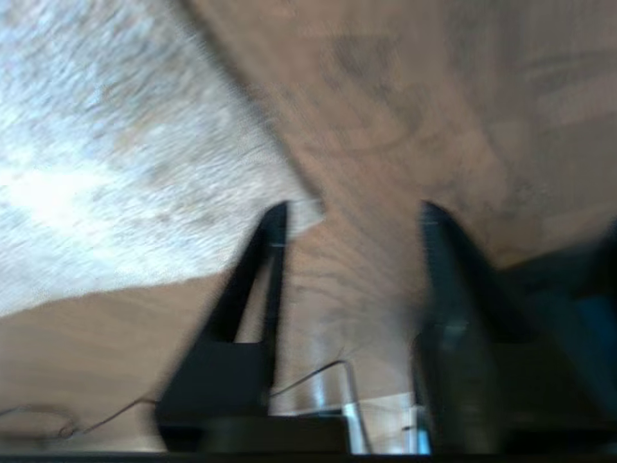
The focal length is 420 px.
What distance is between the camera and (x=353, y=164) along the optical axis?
0.907ft

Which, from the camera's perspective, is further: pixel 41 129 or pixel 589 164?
pixel 589 164

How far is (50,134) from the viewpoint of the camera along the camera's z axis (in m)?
0.203

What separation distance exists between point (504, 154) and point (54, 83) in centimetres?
26.8

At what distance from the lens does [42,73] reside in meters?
0.175

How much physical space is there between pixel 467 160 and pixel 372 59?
12.0cm

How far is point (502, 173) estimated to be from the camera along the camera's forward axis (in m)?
0.306

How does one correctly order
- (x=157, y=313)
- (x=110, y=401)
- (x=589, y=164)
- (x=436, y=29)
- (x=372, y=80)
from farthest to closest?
(x=110, y=401), (x=157, y=313), (x=589, y=164), (x=372, y=80), (x=436, y=29)

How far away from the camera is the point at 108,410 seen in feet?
3.077

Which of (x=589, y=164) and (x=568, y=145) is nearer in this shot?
(x=568, y=145)

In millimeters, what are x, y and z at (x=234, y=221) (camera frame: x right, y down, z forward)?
(-51, -6, 285)

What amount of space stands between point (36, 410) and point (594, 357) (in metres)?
1.022

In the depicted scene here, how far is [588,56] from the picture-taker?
216 millimetres

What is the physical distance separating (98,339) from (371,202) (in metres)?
0.409

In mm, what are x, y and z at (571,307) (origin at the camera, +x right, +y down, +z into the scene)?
(248, 71, 379)

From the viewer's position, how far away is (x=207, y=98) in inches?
7.91

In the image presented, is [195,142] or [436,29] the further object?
[195,142]

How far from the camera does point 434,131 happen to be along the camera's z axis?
0.840ft

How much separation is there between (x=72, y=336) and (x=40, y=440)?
0.772m

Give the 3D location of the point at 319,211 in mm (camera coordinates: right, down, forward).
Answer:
(9, -15, 322)

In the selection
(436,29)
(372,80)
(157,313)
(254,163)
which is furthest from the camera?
(157,313)

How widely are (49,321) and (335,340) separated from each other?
0.393 m

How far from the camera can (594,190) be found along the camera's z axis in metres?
0.343
